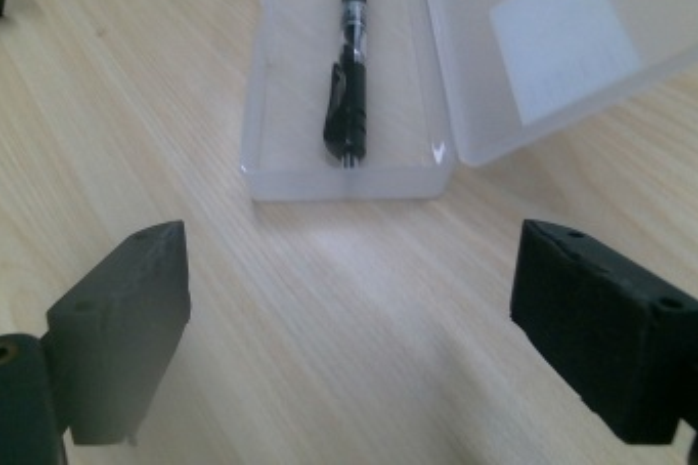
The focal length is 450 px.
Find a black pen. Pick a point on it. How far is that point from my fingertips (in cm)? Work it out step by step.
Where the fingertips would meet: pixel (347, 244), depth: about 11.2 cm
Black pen: pixel (344, 132), depth: about 16.5 cm
Ahead = object depth - fingertip depth = 16.5 - 11.2 = 5.3 cm
Right of the fingertips: about 0.3 cm
Down from the fingertips: about -3.9 cm
Distance = sqrt(ahead^2 + right^2 + down^2) = sqrt(5.3^2 + 0.3^2 + (-3.9)^2) = 6.6 cm
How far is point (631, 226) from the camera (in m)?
0.150
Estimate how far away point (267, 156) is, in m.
0.174
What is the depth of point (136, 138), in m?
0.184
